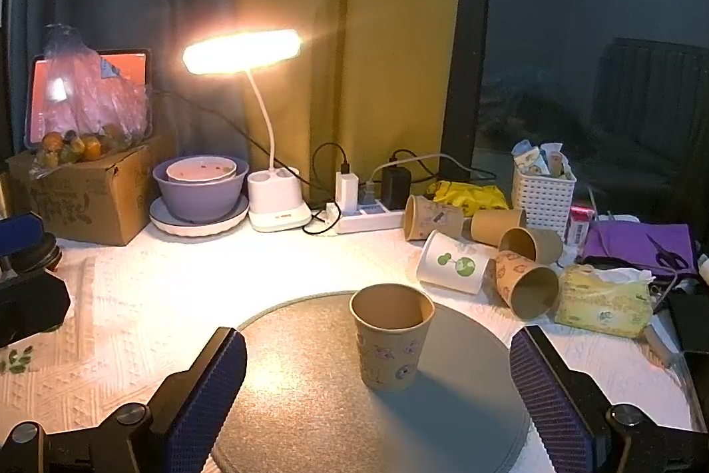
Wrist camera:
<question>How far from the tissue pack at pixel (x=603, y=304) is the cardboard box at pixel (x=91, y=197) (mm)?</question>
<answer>707 millimetres</answer>
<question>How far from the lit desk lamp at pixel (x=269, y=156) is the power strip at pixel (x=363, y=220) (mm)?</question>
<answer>192 millimetres</answer>
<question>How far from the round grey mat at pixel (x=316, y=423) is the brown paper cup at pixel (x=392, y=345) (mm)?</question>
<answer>96 millimetres</answer>
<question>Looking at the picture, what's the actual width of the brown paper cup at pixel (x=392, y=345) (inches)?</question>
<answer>2.4 inches</answer>
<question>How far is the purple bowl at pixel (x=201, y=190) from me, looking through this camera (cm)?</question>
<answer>58.1 centimetres</answer>
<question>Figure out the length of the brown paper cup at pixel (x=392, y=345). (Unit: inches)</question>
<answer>3.9 inches</answer>
